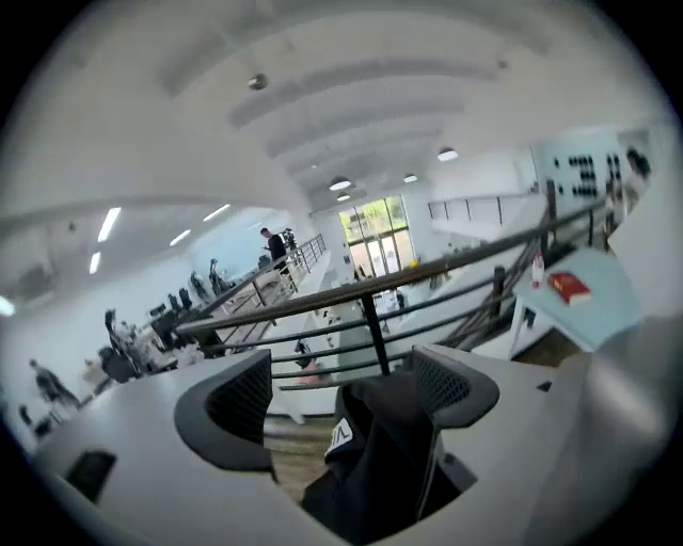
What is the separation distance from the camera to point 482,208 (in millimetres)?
3878

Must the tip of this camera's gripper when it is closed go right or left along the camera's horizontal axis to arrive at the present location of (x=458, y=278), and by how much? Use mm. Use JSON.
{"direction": "right", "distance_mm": 1919}

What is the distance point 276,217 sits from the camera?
4.31m

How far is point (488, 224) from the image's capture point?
3.85m

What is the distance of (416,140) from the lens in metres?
3.84

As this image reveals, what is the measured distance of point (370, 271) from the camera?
7.09 meters

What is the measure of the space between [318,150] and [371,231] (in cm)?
384.6

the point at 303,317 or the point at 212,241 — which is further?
the point at 212,241

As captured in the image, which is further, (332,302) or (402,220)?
(402,220)

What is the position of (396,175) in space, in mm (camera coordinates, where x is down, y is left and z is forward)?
(-3817, -2163, 5565)

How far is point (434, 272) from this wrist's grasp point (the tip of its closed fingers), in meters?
0.70

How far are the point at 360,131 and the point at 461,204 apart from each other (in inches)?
168.49

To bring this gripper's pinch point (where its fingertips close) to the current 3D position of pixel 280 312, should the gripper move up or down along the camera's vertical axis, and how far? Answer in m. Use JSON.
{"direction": "down", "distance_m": 0.141}

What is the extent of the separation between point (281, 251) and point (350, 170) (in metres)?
3.90

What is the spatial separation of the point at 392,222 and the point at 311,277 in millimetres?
4391

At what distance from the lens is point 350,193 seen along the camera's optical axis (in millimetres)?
5766

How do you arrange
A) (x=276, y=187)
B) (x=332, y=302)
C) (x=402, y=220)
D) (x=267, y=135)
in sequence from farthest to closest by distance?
1. (x=402, y=220)
2. (x=276, y=187)
3. (x=267, y=135)
4. (x=332, y=302)

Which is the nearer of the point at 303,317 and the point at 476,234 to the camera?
the point at 303,317

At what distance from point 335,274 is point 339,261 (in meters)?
0.58

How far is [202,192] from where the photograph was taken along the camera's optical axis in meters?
1.46

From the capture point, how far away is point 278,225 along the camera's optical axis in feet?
14.43

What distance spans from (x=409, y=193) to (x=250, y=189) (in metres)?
5.95

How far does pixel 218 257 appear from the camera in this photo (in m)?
4.14

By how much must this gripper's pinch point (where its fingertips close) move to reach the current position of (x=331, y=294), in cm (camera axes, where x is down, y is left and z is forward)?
(4.8, 5.2, 62.4)

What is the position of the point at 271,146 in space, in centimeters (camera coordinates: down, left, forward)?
(-287.2, 157.2, 294.3)

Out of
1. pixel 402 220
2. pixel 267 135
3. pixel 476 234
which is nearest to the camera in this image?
pixel 267 135

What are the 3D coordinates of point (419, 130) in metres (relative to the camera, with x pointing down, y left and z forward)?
(-3.989, -2.205, 3.368)
